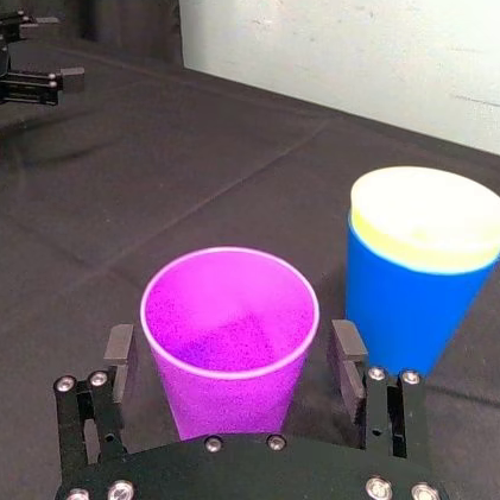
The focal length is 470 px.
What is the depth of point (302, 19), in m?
0.794
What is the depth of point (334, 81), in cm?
79.9
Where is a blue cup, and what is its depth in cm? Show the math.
Position in the image: (413, 312)
Opposite edges: (350, 238), (474, 297)
Size in the image = sqrt((474 - 350)**2 + (297 - 238)**2) = 137 px
True size ~ 5.4 cm
Depth = focal length * true size / size in the image = 470 * 5.4 / 137 = 18.5 cm
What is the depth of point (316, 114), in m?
0.510
